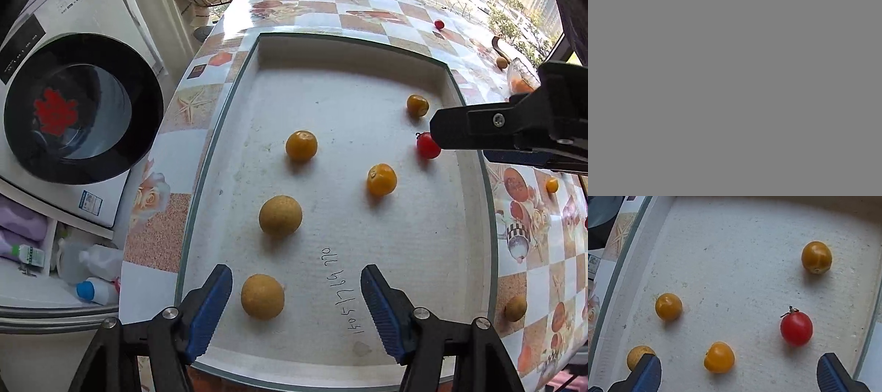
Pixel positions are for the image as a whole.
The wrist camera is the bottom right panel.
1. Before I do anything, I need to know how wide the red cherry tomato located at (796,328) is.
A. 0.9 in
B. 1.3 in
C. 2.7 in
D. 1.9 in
A
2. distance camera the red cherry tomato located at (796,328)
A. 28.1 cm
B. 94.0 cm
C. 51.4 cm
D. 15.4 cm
D
